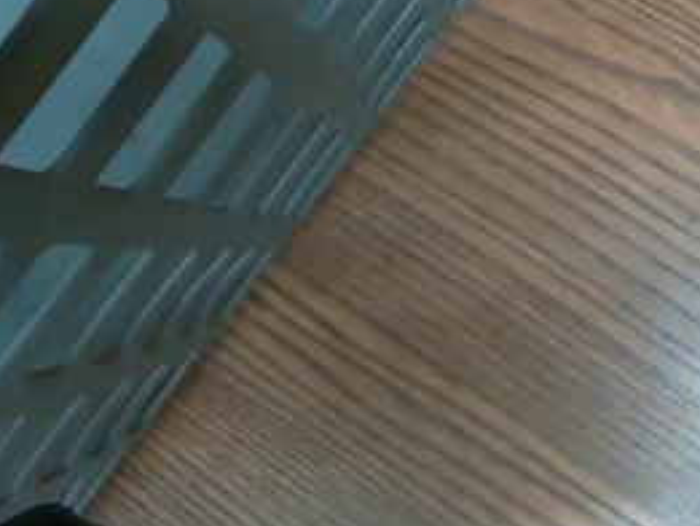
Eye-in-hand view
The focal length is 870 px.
The spot at pixel (x=586, y=430) vs the spot at pixel (x=226, y=170), which is nearer the lens?
Answer: The spot at pixel (x=226, y=170).
The spot at pixel (x=527, y=140) vs the spot at pixel (x=250, y=76), which is nearer the lens?
Answer: The spot at pixel (x=250, y=76).
Please tell me the depth of the spot at pixel (x=339, y=183) as seen from the camera.
Answer: Approximately 29.6 cm.
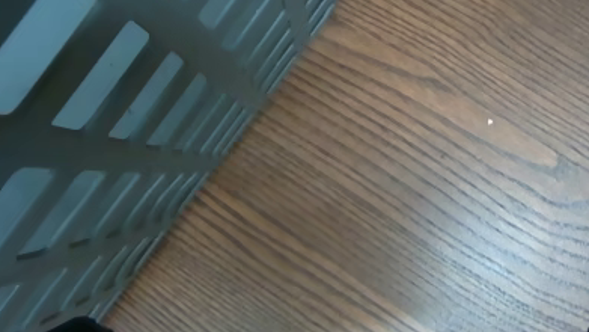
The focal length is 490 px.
The spot at pixel (x=149, y=124) vs the spot at pixel (x=556, y=260), which is nearer the lens?
Answer: The spot at pixel (x=149, y=124).
The spot at pixel (x=473, y=175) vs the spot at pixel (x=119, y=17), which is nearer the lens?
Answer: The spot at pixel (x=119, y=17).
Please tell me the depth of the spot at pixel (x=500, y=264) as seen from the camera.
Answer: Approximately 26.6 cm.
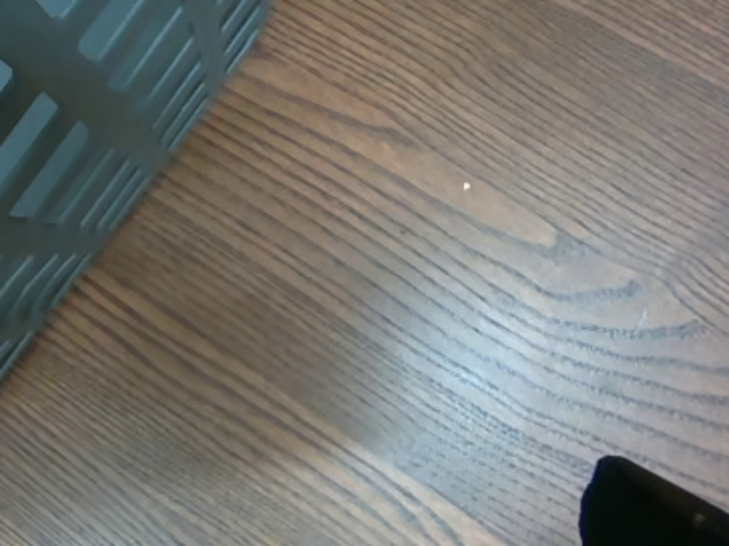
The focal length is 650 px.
The spot at pixel (x=474, y=330) vs the spot at pixel (x=125, y=193), which is nearer the lens?
Answer: The spot at pixel (x=125, y=193).
Please tell me the depth of the spot at pixel (x=354, y=103) as seen from the camera.
Answer: Approximately 28.9 cm.
